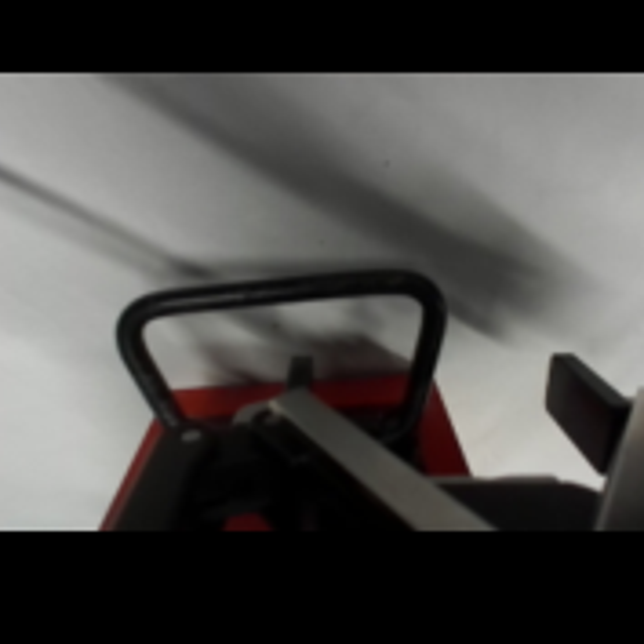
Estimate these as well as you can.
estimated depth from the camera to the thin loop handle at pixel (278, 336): 180 mm
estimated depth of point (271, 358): 186 mm
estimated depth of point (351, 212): 152 mm
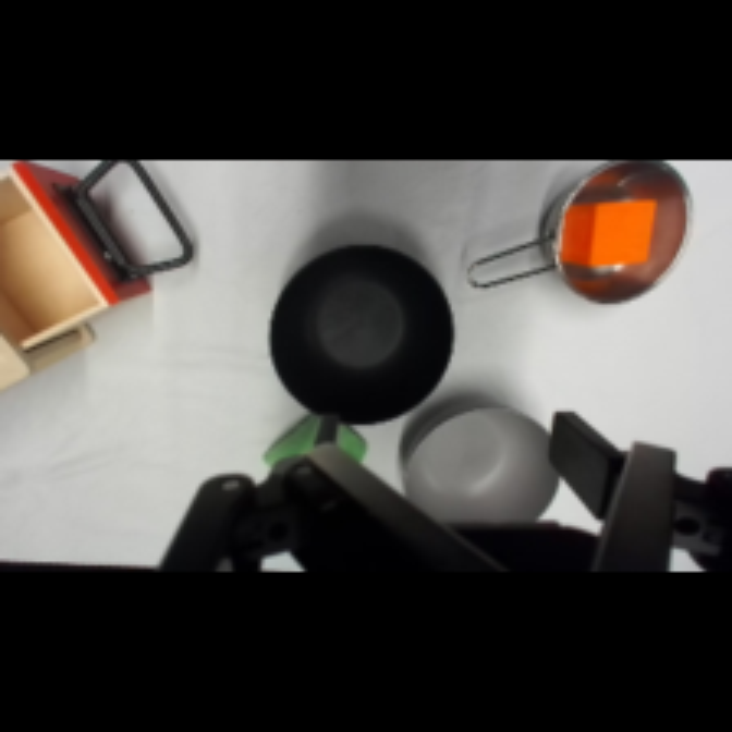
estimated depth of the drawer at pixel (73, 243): 310 mm
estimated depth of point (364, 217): 401 mm
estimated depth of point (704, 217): 429 mm
